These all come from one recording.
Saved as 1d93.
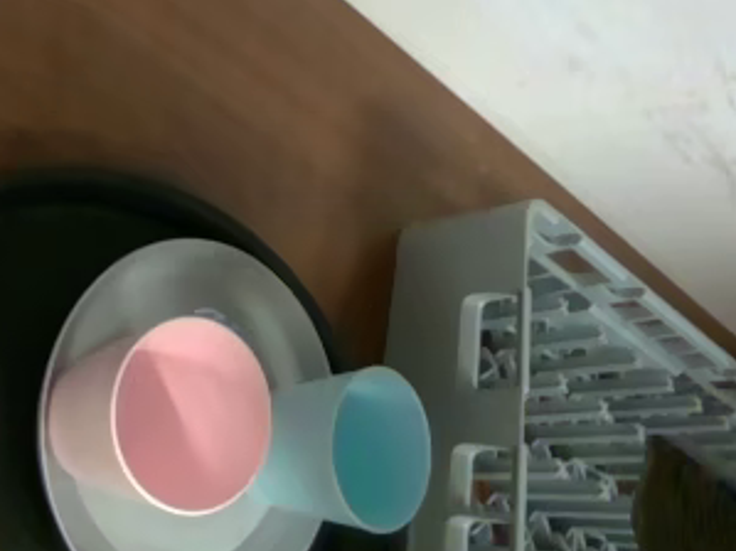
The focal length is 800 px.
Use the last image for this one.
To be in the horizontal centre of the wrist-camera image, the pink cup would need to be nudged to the right.
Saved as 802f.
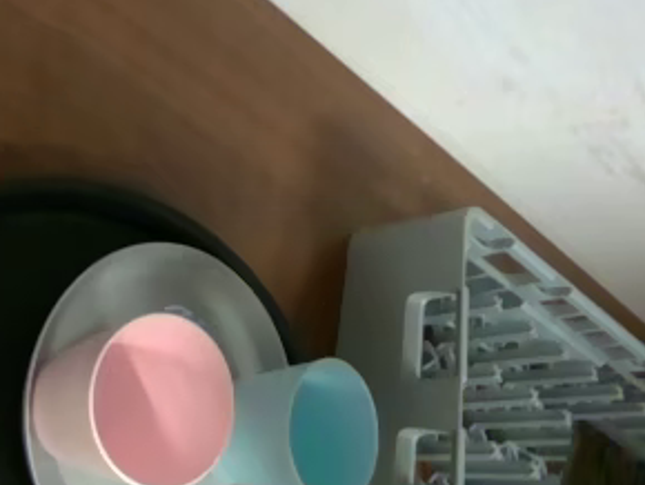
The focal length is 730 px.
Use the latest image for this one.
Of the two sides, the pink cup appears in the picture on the left.
